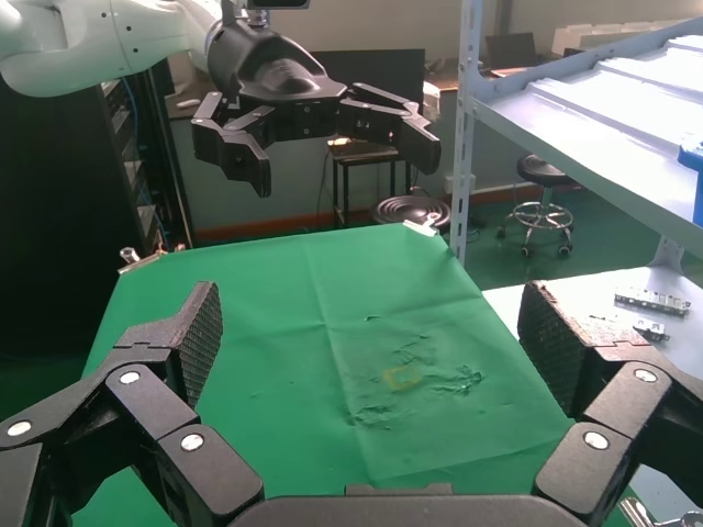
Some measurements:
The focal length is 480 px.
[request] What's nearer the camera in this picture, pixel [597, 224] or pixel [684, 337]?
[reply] Pixel [684, 337], by the look of it.
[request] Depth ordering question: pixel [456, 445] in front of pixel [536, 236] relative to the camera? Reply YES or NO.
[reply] YES
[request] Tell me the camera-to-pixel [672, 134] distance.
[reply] Pixel [672, 134] sits about 0.498 m away.
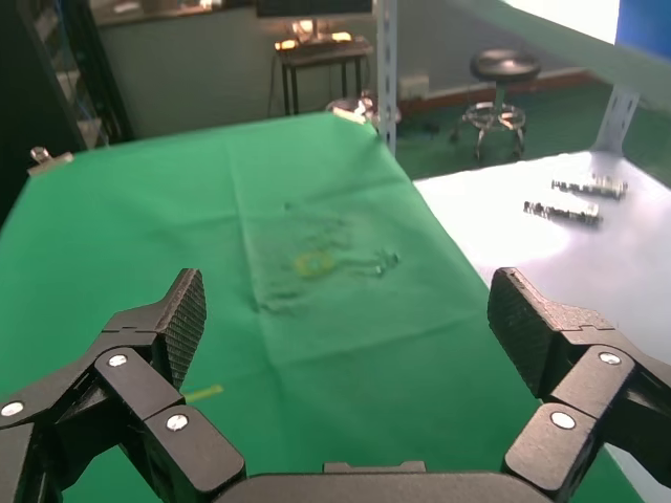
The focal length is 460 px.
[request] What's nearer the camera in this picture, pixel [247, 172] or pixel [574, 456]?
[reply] Pixel [574, 456], by the look of it.
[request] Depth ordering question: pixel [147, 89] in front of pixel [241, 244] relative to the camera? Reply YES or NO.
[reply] NO
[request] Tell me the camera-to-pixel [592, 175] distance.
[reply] Pixel [592, 175] sits about 0.803 m away.
